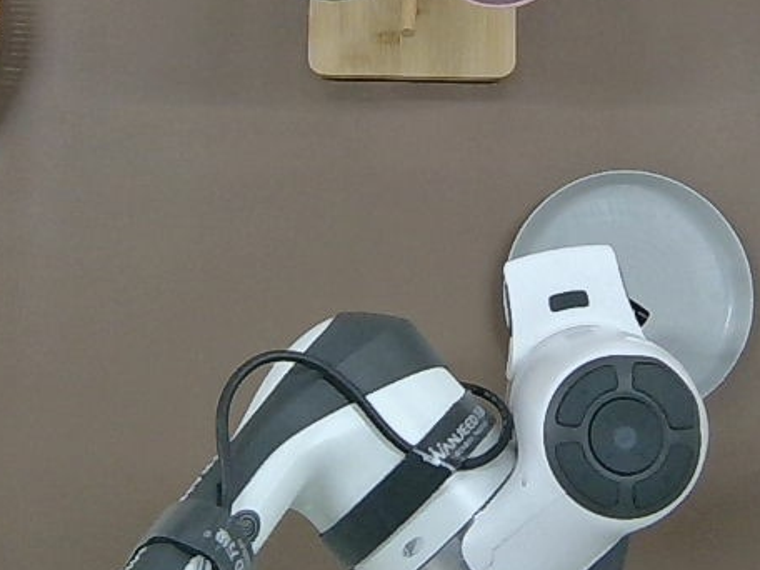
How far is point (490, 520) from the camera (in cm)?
50.6
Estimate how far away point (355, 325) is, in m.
0.544
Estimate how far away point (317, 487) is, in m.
0.522
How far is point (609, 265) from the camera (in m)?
0.648
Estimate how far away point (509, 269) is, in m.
0.650
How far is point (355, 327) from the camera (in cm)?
54.4
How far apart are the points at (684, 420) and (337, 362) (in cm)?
15.5
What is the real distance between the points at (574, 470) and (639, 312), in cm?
26.7
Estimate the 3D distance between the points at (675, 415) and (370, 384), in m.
0.136
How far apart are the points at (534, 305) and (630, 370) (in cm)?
14.8
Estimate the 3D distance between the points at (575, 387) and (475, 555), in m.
0.089
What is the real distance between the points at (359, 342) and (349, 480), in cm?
6.2
